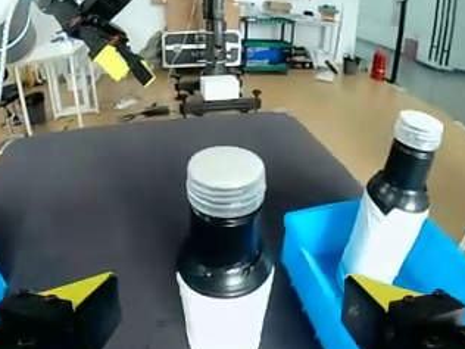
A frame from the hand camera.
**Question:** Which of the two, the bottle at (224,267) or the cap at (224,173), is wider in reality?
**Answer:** the bottle

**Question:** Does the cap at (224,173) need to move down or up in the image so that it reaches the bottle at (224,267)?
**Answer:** down

